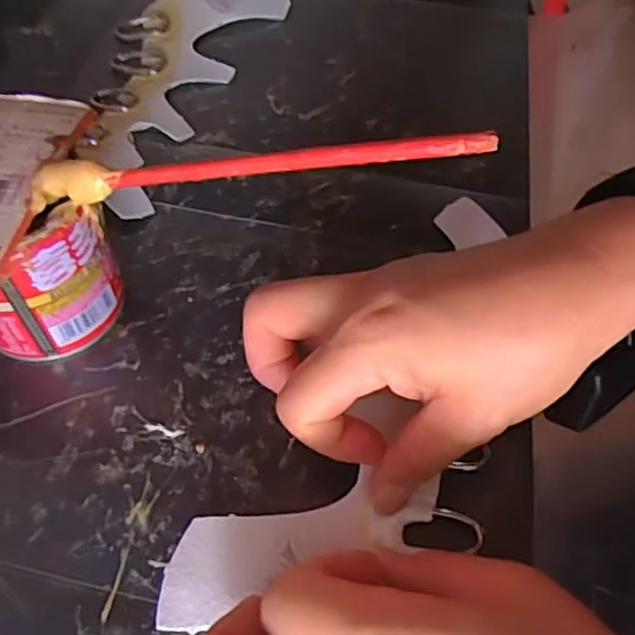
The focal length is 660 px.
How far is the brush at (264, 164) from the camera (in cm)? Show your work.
Opposite edges: (31, 187), (491, 152)
Physical span across the line of sight: about 14.7 cm
Span in the image = sqrt((491 - 31)^2 + (187 - 152)^2) = 461 px
Depth = focal length * physical span / span in the image = 660 * 14.7 / 461 = 21.0 cm
